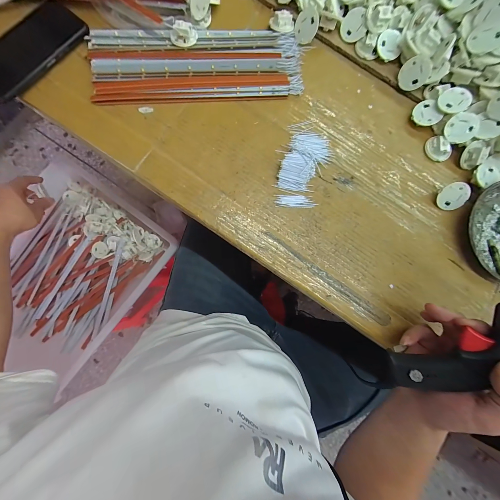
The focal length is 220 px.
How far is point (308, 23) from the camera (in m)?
0.321
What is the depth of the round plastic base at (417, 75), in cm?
31.3
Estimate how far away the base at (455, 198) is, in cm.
29.9
